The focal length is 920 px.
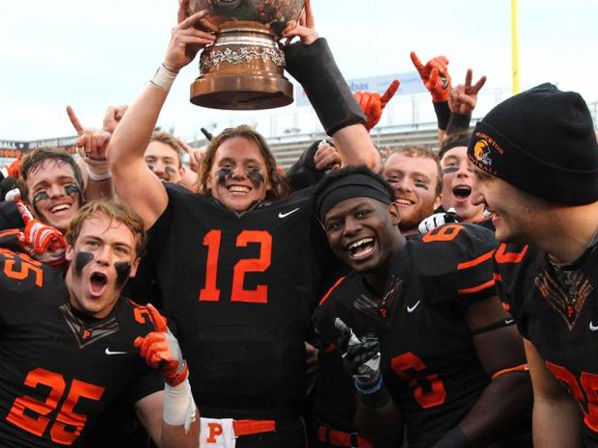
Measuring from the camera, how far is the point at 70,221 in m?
3.82

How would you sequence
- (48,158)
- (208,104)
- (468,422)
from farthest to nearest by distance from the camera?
(48,158) → (208,104) → (468,422)

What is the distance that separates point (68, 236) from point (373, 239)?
49.6 inches

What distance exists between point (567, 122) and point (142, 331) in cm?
189

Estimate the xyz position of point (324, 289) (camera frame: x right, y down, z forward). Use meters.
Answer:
(0.11, 0.29, 4.14)

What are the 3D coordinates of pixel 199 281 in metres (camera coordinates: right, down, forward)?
(-0.44, 0.25, 4.01)

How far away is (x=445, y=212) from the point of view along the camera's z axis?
5120 millimetres

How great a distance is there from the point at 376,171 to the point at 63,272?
4.74ft

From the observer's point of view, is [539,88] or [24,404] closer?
[539,88]

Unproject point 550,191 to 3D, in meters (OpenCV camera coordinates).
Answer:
(0.69, -0.09, 2.59)

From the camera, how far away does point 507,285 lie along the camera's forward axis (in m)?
2.93

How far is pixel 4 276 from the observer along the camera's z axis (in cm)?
358

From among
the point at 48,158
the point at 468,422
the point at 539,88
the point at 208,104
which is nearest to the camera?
the point at 539,88

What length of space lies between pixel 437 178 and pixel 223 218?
1310mm

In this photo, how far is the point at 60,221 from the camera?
4678 mm

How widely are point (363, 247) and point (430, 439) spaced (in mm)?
785

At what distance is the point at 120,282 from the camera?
12.1ft

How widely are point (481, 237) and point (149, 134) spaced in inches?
58.6

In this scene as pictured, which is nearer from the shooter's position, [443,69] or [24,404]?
[24,404]

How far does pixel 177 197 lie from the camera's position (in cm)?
422

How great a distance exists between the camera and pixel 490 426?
3368 millimetres

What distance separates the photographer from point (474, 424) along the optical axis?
337 cm

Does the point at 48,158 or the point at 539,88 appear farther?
the point at 48,158
